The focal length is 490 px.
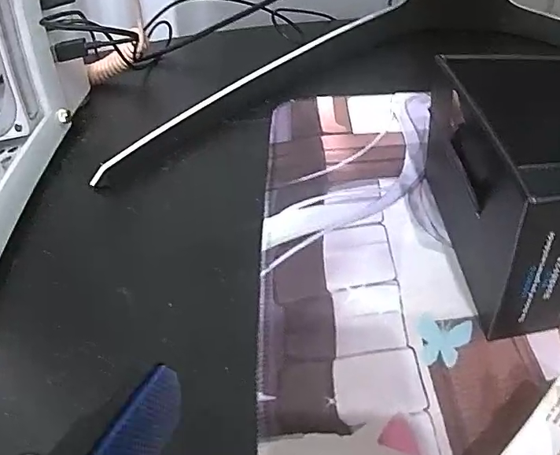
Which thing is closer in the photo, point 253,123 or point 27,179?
point 27,179

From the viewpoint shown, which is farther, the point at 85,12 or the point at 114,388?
the point at 85,12

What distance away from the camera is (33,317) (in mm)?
225

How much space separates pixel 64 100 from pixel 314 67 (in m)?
0.208

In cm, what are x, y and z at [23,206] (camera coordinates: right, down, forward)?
(-17.7, -1.3, 29.8)

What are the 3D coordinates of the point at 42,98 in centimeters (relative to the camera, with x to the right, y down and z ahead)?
(-18.3, -9.3, 32.5)

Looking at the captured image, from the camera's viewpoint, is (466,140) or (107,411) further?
(466,140)

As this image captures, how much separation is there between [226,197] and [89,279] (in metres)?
0.091

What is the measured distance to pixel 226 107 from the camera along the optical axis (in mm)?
346

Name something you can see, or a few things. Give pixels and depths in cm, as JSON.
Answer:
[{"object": "mat", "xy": [386, 330], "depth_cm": 19.3}]

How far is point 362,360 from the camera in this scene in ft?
0.605

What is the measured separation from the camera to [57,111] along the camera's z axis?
0.340 metres

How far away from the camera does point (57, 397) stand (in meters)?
0.188

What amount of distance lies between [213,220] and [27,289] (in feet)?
0.374

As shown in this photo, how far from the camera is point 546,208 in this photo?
0.438 ft

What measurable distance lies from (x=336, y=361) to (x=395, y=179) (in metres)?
0.123

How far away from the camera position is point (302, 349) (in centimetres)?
19.2

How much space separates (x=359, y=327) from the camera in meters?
0.197
